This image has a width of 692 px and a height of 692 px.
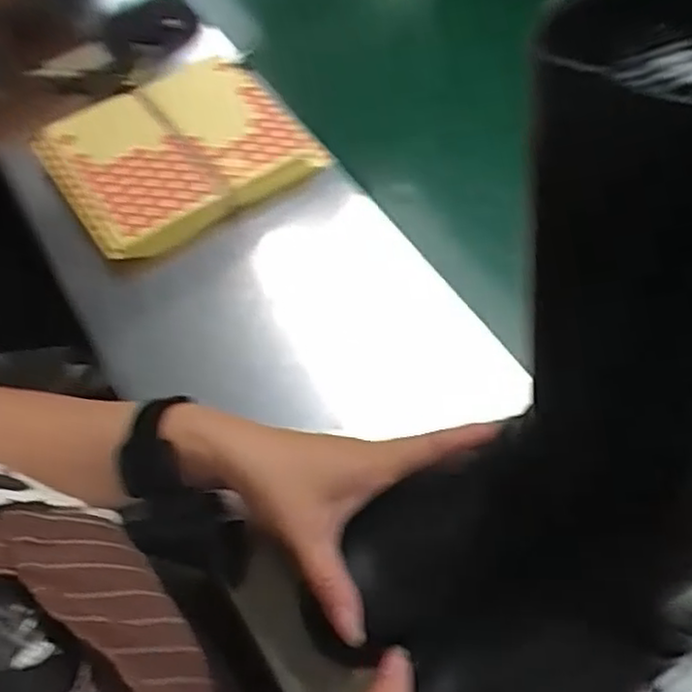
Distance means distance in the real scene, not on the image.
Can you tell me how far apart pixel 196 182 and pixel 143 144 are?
2.54 inches

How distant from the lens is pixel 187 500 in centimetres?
43.4

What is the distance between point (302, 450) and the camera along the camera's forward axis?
1.329 ft

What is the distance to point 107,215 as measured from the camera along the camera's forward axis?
57.1 cm

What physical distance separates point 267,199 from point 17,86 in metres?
0.275

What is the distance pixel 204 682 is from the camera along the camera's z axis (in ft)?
1.034

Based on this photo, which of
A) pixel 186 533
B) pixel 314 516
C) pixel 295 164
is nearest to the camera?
pixel 314 516

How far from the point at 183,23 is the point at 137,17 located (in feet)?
0.190

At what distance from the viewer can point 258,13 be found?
2.268 metres

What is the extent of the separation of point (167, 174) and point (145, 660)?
399mm

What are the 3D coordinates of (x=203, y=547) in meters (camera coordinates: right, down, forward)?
(-0.083, 0.117, 0.430)

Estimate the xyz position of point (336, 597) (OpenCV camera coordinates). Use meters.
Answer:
(-0.005, 0.127, 0.373)

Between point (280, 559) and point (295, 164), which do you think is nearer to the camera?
point (280, 559)

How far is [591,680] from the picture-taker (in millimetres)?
347

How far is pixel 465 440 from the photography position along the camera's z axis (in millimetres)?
397

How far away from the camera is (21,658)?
0.822ft

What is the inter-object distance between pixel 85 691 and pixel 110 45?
2.034 feet

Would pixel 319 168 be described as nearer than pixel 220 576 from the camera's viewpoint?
No

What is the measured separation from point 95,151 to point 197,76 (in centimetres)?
11.7

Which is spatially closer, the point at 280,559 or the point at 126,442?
the point at 126,442

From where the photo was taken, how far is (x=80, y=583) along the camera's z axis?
0.929 feet

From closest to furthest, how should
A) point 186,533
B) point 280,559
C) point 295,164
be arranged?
point 186,533, point 280,559, point 295,164

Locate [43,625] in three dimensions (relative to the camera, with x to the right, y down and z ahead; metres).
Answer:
(-0.107, 0.099, 0.261)
